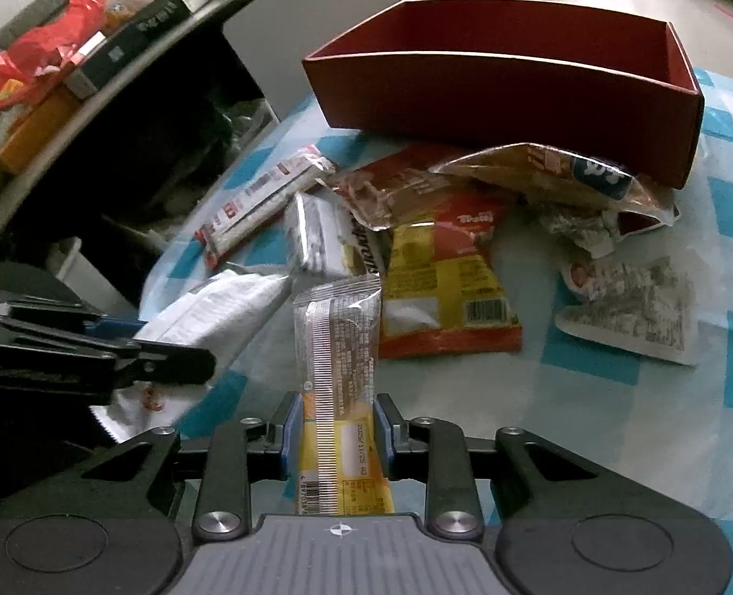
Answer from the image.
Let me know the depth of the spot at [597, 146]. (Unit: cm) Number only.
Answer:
21
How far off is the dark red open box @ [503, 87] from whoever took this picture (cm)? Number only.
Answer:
22
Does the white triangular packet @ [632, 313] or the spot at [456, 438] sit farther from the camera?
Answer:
white triangular packet @ [632, 313]
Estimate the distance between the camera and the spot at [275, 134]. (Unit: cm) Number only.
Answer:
41
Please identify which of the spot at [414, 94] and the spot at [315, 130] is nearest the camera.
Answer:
spot at [414, 94]
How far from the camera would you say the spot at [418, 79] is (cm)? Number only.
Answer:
25
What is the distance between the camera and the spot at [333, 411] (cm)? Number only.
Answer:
14
